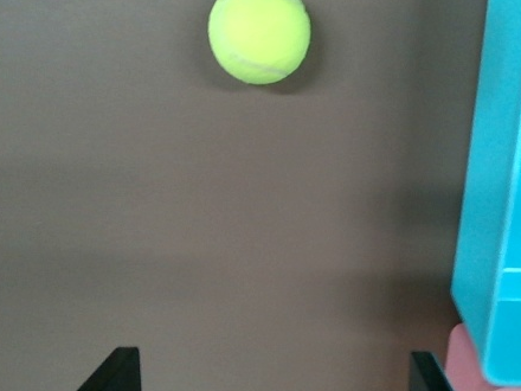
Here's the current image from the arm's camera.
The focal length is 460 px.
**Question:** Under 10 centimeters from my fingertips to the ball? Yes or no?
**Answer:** no

